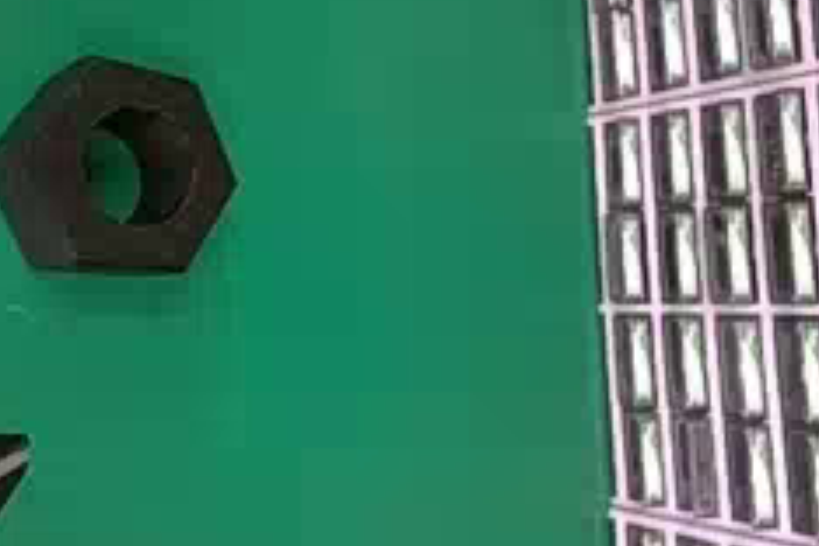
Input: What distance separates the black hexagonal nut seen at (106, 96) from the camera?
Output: The black hexagonal nut seen at (106, 96) sits about 306 millimeters away.
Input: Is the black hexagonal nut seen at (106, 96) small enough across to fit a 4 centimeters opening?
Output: No
